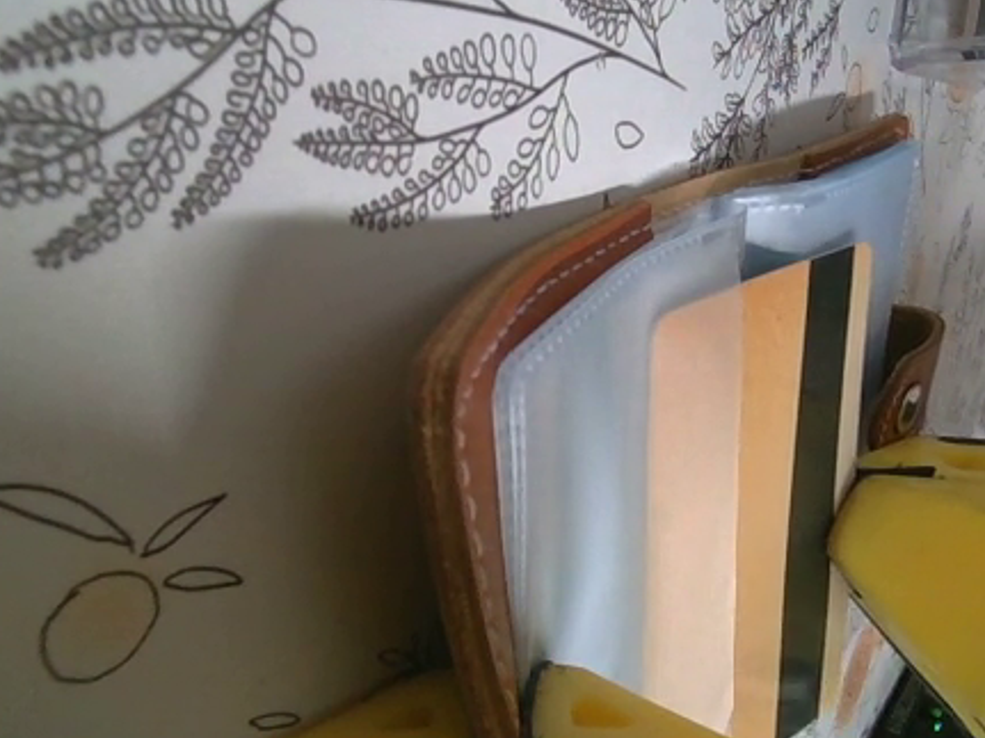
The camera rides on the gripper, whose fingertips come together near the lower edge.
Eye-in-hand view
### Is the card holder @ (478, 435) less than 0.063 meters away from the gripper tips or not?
yes

